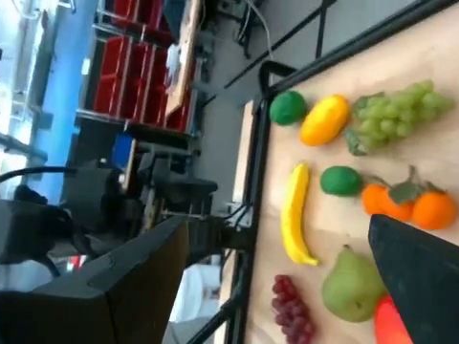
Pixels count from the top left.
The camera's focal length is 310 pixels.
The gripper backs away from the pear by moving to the left.
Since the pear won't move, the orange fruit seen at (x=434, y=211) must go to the left in the image to meet it.
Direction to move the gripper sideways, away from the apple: left.
